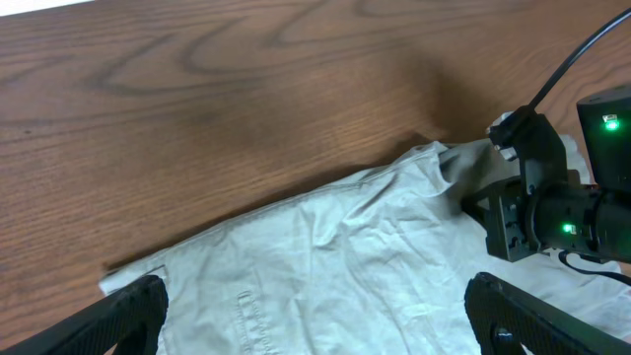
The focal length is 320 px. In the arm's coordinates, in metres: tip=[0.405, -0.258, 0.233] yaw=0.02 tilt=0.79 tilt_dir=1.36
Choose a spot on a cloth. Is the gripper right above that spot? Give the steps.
Cloth: at (331, 274)
Going straight down, the gripper lands at: (263, 283)
Offset right in the picture ≈ 0.066 m
Offset up in the picture ≈ 0.009 m
Picture right, in the arm's axes = (cos(yaw), sin(yaw)) = (cos(0.02), sin(0.02)) = (1.000, 0.020)
Picture up, in the arm's axes = (-sin(yaw), cos(yaw)) = (-0.020, 1.000)
Move = offset right × picture right + offset up × picture up = 0.066 × (1.000, 0.020) + 0.009 × (-0.020, 1.000) = (0.066, 0.010) m
Goal = tip + move = (0.405, -0.258) + (0.066, 0.010) = (0.471, -0.248) m
Length of the move = √(0.066² + 0.010²) = 0.067 m
Lined up (within 0.02 m)? 0.067 ≥ 0.02, so no
